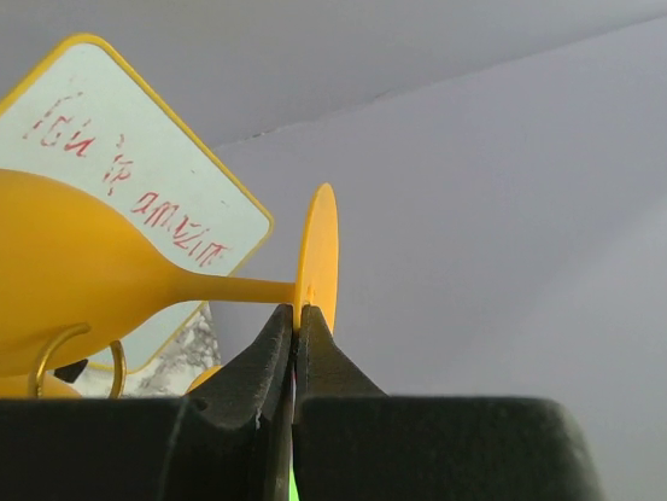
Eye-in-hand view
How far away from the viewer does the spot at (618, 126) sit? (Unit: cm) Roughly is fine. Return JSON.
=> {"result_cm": 75}
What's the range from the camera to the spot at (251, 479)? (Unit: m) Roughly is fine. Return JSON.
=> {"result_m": 0.05}
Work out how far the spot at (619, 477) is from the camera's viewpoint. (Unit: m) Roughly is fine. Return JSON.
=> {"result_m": 0.78}
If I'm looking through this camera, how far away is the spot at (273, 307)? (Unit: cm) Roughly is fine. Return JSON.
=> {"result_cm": 92}
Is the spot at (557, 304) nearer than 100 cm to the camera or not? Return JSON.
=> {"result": true}
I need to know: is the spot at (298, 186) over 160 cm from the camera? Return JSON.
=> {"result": false}
